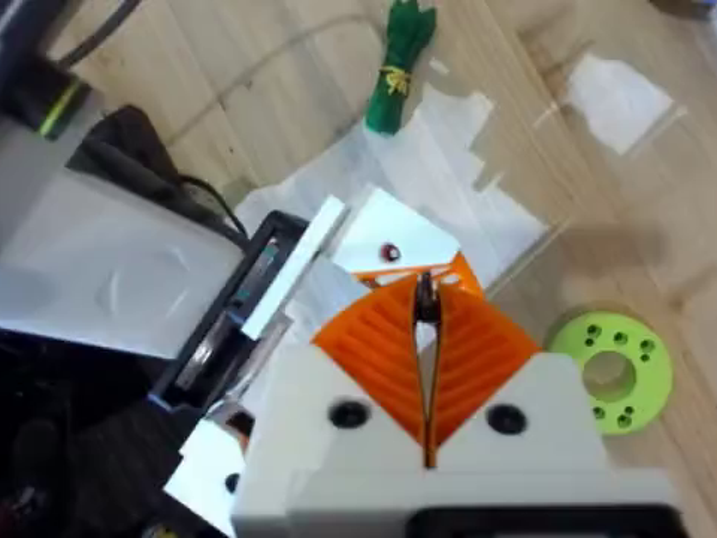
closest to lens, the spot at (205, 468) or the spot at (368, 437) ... spot at (368, 437)
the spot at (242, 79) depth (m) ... 0.449
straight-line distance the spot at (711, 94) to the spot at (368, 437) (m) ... 0.396
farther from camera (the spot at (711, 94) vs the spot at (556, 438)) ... spot at (711, 94)
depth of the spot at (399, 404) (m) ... 0.120
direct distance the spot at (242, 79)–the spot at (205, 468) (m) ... 0.307
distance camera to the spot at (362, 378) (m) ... 0.129
